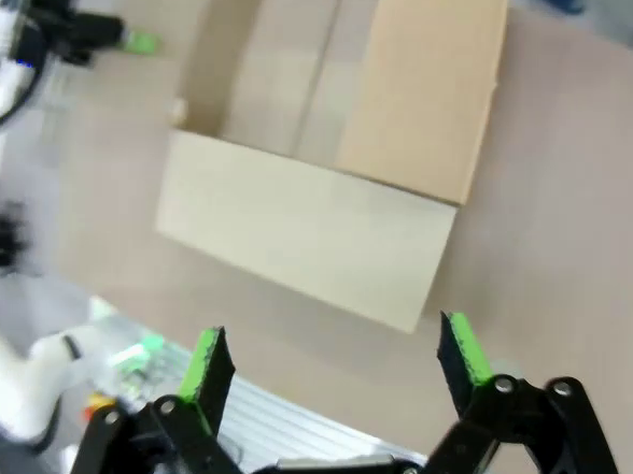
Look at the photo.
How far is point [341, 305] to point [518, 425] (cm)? 30.7
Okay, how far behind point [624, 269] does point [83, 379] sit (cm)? 26.9
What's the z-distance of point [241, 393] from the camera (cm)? 72.5
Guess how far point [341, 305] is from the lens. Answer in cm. 39.3
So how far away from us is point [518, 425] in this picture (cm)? 8.8
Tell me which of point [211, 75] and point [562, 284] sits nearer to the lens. point [562, 284]
